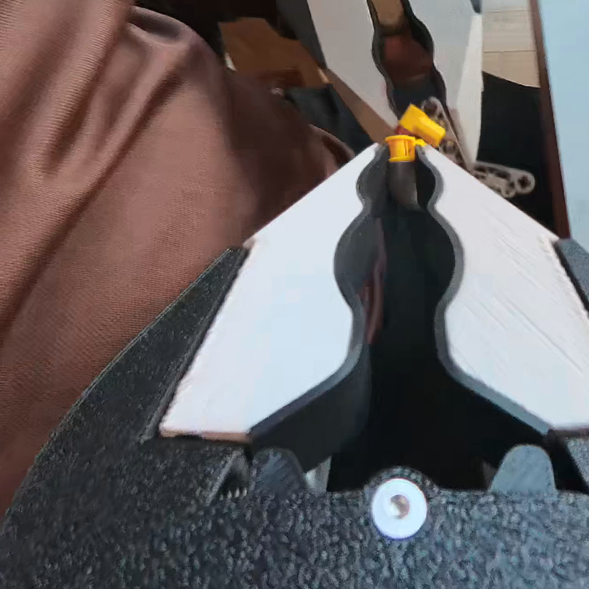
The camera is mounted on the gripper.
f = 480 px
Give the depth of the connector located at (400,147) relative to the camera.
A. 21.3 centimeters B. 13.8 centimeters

B. 13.8 centimeters

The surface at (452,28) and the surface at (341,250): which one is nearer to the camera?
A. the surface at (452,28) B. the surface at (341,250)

B. the surface at (341,250)

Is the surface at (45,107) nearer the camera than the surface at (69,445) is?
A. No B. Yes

A. No

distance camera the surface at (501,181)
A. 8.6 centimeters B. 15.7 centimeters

B. 15.7 centimeters

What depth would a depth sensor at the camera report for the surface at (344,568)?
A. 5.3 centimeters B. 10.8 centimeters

A. 5.3 centimeters

